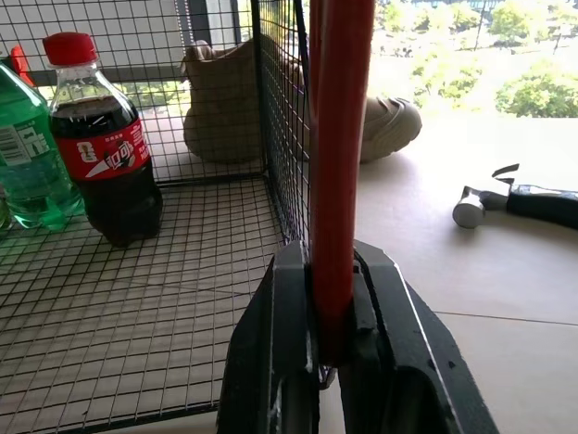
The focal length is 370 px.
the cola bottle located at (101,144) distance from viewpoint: 10 inches.
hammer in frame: 1.
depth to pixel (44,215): 12 inches.
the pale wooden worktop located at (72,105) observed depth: No pale wooden worktop in this image.
